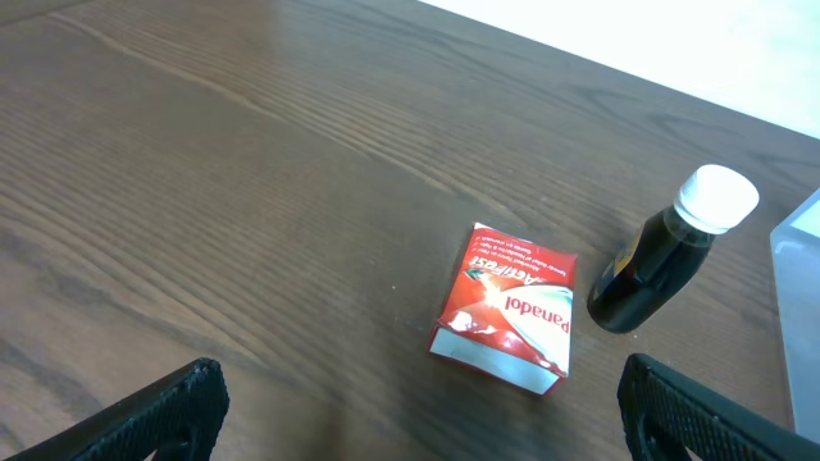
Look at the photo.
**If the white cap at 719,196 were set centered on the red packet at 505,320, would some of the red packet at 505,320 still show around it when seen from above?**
yes

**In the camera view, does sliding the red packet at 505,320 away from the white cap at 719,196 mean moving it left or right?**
left

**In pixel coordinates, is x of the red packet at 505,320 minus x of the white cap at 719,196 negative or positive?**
negative

